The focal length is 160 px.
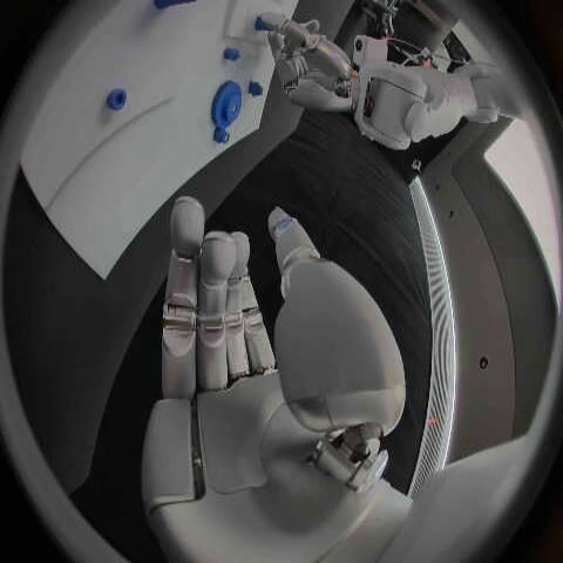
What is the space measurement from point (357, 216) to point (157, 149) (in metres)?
1.252

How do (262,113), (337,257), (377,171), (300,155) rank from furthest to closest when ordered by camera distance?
(377,171), (300,155), (337,257), (262,113)

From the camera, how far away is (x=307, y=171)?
1.054m

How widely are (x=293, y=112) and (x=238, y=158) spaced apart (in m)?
0.342

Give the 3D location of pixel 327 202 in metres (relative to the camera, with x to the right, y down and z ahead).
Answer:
(0.355, -0.439, 1.008)

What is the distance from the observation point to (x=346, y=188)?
3.830ft

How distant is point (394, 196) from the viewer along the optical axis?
1.598m

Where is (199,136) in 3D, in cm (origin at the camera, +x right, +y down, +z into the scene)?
(-10.8, -16.4, 17.2)

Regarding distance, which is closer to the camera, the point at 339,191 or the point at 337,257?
the point at 337,257

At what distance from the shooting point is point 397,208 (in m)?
1.495

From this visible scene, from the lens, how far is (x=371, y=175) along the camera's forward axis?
4.911 feet

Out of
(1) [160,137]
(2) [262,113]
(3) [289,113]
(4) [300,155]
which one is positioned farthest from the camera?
(4) [300,155]

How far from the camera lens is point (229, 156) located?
28.8 centimetres

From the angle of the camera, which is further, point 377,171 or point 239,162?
point 377,171

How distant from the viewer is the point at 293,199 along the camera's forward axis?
2.966 feet

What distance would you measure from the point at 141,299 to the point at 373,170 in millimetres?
2312

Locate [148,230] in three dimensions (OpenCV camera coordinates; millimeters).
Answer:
(-186, -60, 181)

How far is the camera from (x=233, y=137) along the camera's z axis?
0.821 feet

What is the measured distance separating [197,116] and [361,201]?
4.598 ft

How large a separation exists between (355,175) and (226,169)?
151.4cm

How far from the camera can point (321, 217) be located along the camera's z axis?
3.070 ft

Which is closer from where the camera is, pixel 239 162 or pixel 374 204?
pixel 239 162

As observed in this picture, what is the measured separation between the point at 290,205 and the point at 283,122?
0.449m
